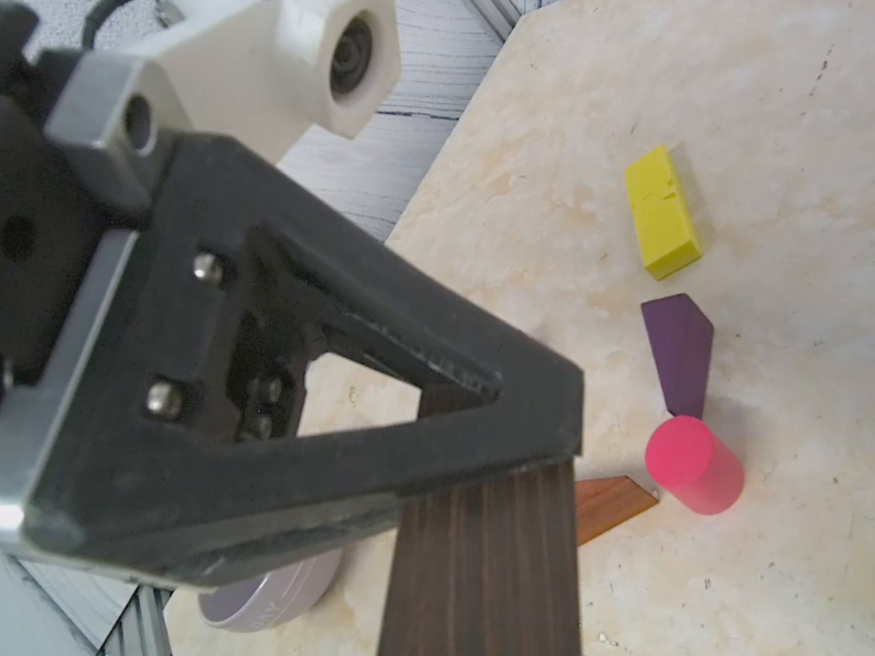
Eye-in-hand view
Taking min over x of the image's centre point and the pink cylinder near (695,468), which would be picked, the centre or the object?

the centre

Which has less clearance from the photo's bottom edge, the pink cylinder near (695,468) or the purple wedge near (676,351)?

the pink cylinder

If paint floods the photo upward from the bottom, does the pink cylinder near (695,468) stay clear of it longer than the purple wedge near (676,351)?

no

